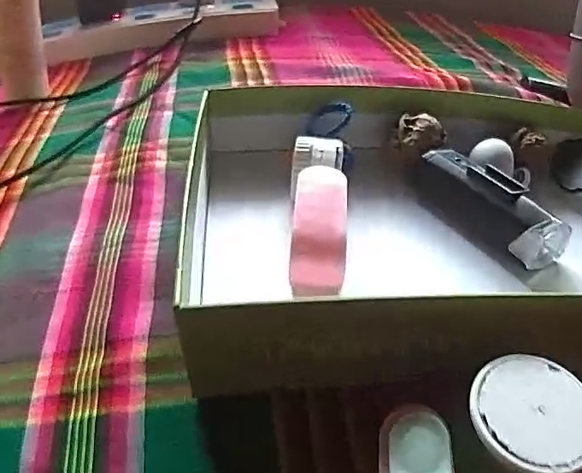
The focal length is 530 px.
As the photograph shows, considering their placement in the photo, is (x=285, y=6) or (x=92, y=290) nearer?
(x=92, y=290)

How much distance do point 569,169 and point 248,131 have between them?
158 millimetres

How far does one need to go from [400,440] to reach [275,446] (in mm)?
38

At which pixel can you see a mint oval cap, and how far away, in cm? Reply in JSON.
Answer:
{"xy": [421, 456], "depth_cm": 10.7}

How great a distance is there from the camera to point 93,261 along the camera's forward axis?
0.642ft

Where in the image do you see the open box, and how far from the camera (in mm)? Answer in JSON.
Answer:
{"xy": [476, 328], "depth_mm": 133}

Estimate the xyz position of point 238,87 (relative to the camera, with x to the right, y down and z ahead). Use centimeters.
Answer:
(-2.5, -7.0, 23.7)

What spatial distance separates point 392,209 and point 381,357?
95mm

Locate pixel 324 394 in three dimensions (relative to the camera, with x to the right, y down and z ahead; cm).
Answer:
(0.9, 4.5, 14.5)

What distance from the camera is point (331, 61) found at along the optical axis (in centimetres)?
38.1

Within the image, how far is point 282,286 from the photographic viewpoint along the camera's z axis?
0.584ft

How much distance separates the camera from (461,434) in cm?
11.1

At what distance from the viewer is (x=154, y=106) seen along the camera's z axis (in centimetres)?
31.1

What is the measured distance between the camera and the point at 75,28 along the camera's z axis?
419 millimetres

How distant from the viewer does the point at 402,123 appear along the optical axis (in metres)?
0.233

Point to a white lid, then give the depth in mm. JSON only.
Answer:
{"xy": [536, 422], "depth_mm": 104}

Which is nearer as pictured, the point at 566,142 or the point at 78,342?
the point at 78,342

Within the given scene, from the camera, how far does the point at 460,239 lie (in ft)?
0.669

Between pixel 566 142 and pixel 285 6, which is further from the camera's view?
pixel 285 6
